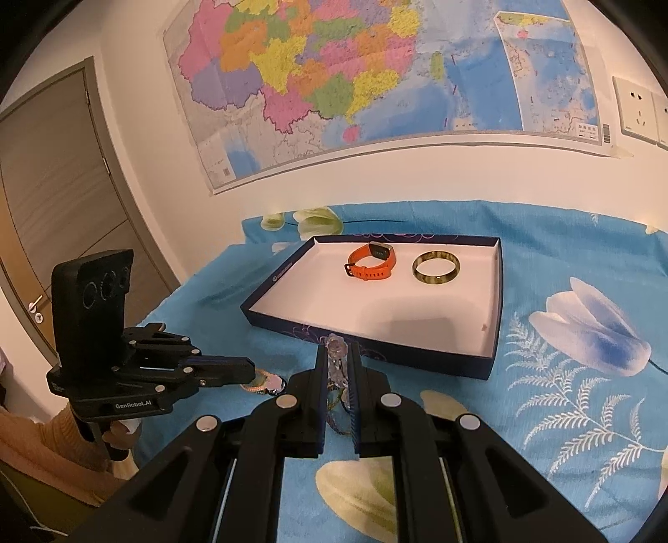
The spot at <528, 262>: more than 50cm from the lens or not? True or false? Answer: false
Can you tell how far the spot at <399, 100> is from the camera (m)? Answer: From the viewpoint of this photo, the spot at <399, 100> is 0.301m away.
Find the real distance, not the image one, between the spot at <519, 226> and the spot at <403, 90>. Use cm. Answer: The 3D distance between the spot at <519, 226> and the spot at <403, 90> comes to 26.6cm.
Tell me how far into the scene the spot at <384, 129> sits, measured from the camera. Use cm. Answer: From the lens, the spot at <384, 129> is about 34.7cm away.
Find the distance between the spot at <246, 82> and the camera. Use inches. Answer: The distance between the lens and the spot at <246, 82> is 15.2in.
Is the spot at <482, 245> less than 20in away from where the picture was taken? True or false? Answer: true
